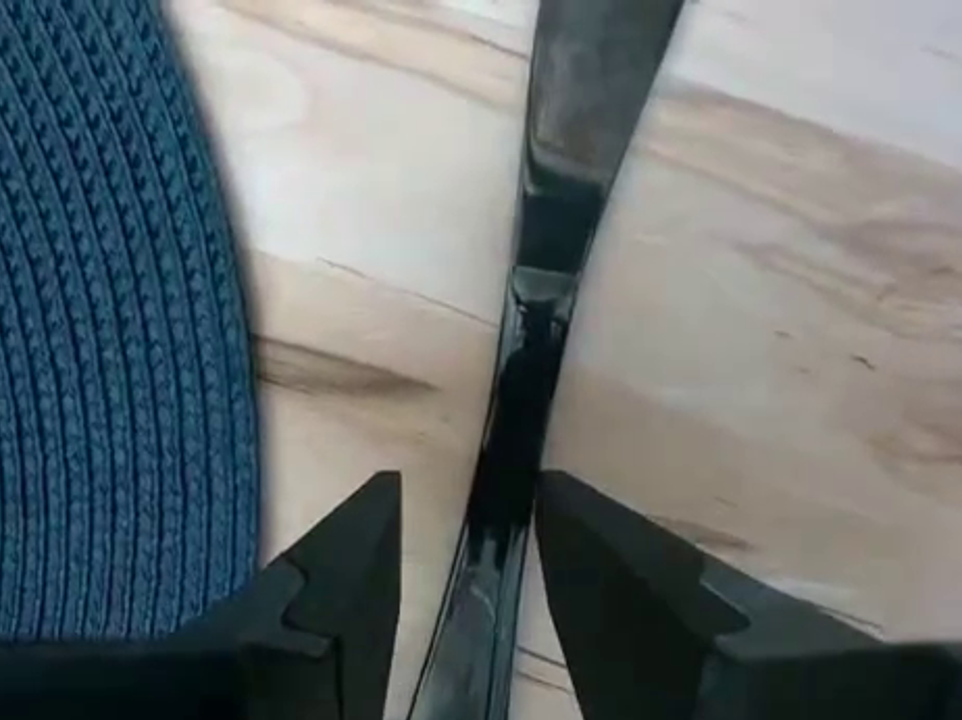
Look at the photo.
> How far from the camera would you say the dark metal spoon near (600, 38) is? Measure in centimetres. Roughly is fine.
10 cm
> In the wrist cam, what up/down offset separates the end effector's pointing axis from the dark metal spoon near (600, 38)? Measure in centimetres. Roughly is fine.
up: 7 cm
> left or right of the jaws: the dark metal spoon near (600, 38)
right
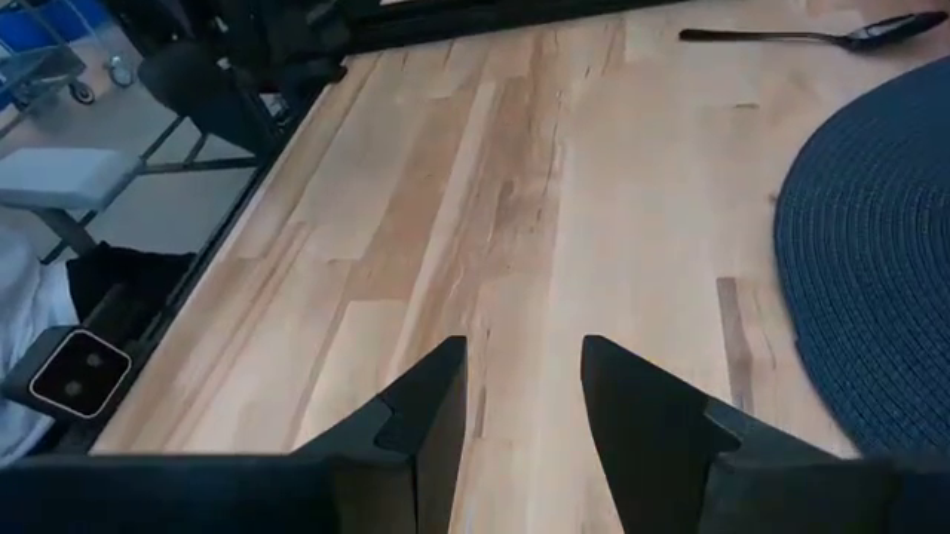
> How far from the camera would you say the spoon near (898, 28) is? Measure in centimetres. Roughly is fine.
34 cm
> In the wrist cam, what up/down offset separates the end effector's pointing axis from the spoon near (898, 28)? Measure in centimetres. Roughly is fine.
up: 10 cm
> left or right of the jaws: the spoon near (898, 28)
right
